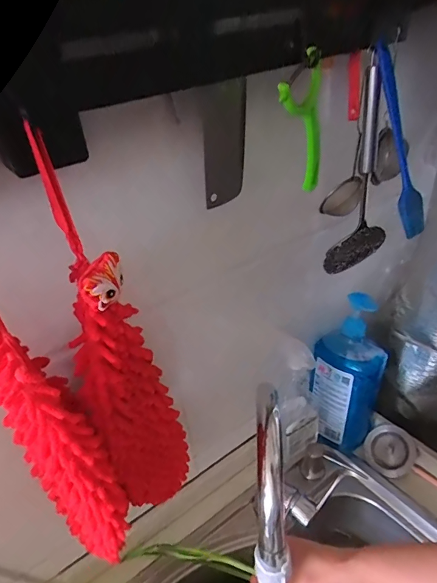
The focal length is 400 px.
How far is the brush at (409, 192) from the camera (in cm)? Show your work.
Opposite edges: (382, 41), (412, 238)
Physical size parallel to the image plane ≈ 21.9 cm
Size in the image = sqrt((412 - 382)^2 + (238 - 41)^2) = 199 px
Depth = focal length * physical size / size in the image = 400 * 21.9 / 199 = 44.0 cm
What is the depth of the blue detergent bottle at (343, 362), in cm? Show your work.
Opposite edges: (366, 294), (328, 445)
Physical size parallel to the image plane ≈ 26.1 cm
Size in the image = sqrt((366 - 328)^2 + (445 - 294)^2) = 156 px
Depth = focal length * physical size / size in the image = 400 * 26.1 / 156 = 66.9 cm
